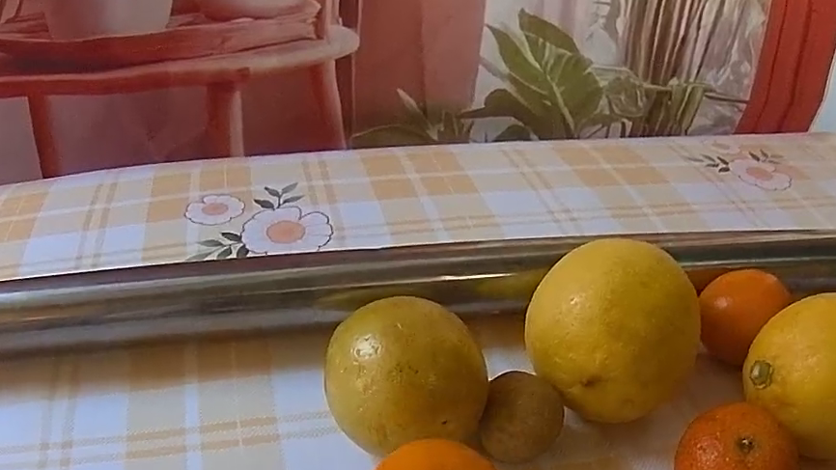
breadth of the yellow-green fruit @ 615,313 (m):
0.05
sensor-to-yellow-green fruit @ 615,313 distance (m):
0.20
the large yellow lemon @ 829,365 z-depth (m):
0.19
